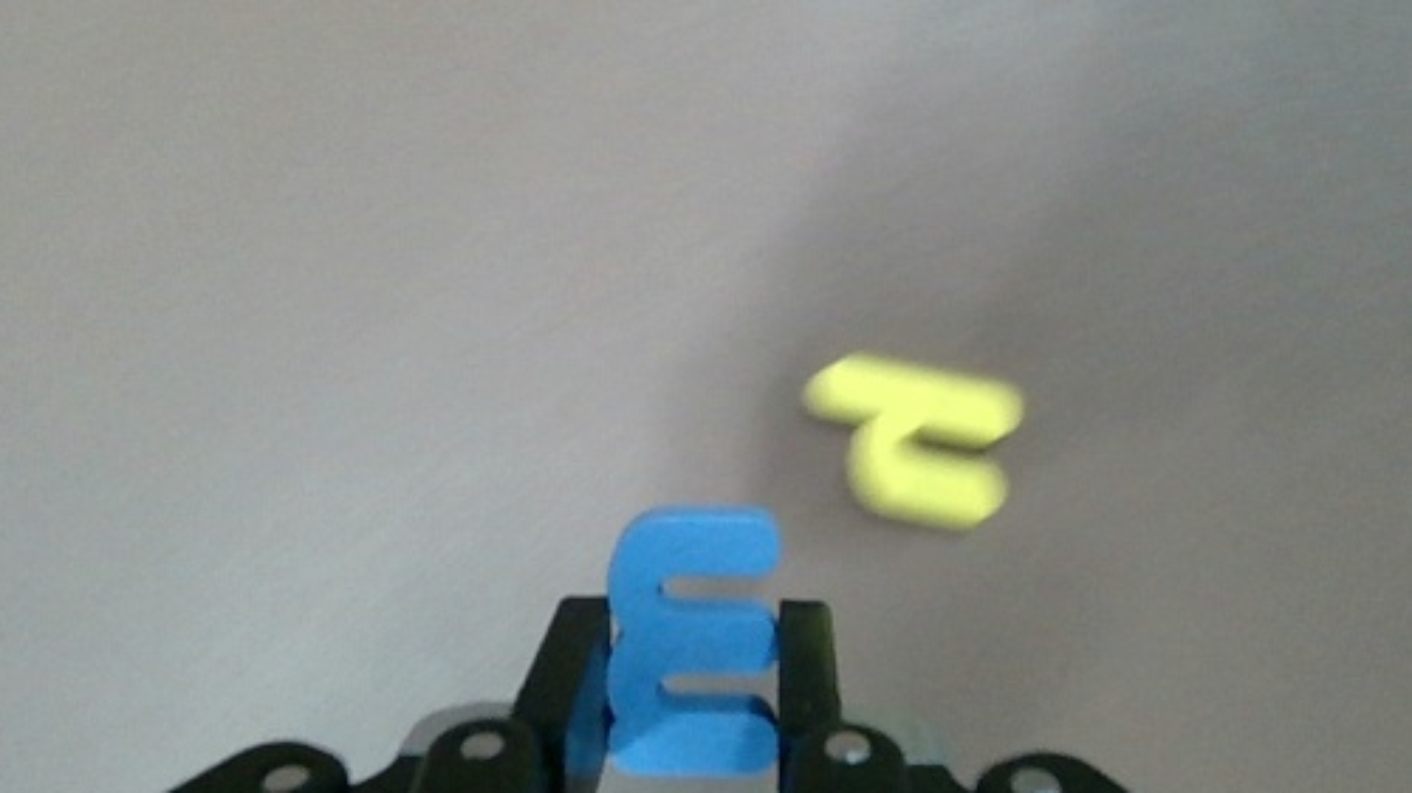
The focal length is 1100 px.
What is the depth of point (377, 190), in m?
0.203
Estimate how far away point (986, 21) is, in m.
0.190
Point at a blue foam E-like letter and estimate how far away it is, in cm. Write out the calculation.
Position in the image: (673, 735)
Opposite edges: (693, 509), (693, 774)
Size in pixels = 774 - 509 = 265 px
True size ≈ 3.6 cm
Distance = focal length · true size / size in pixels = 1100 · 3.6 / 265 = 14.9 cm
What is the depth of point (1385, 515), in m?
0.187
